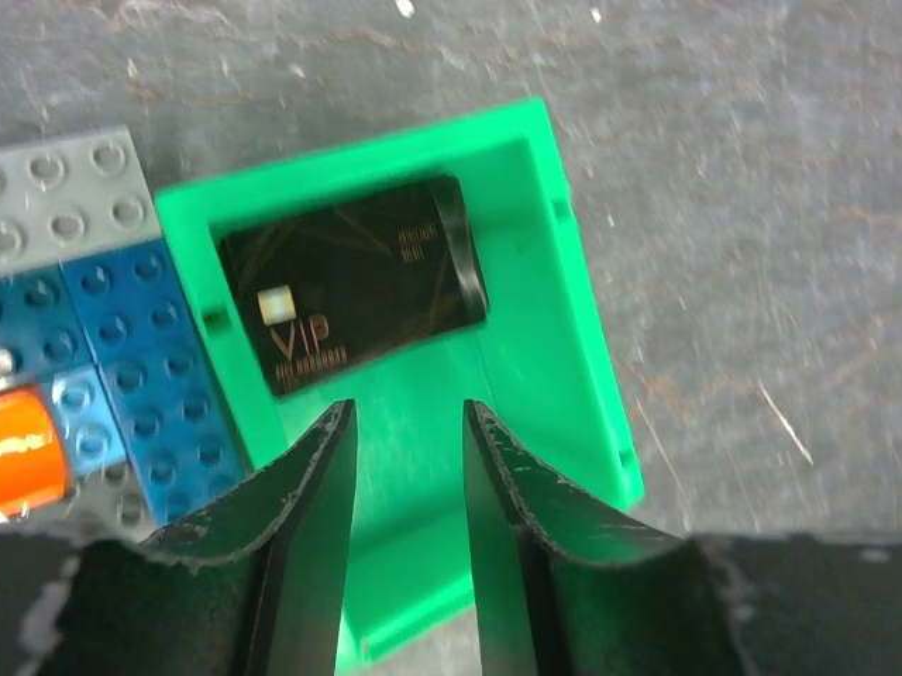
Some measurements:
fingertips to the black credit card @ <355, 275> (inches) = 3.1
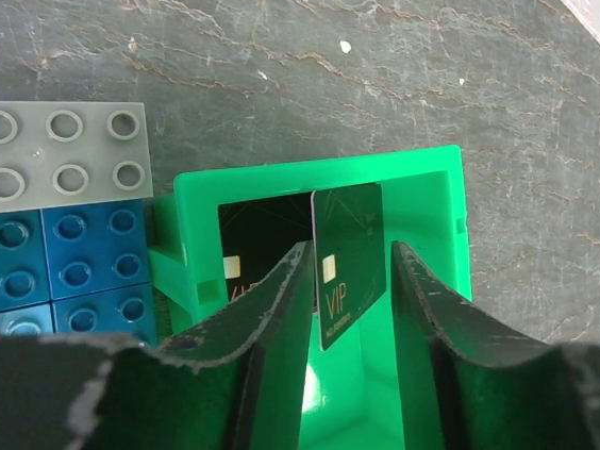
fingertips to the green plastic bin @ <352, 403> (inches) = 5.9
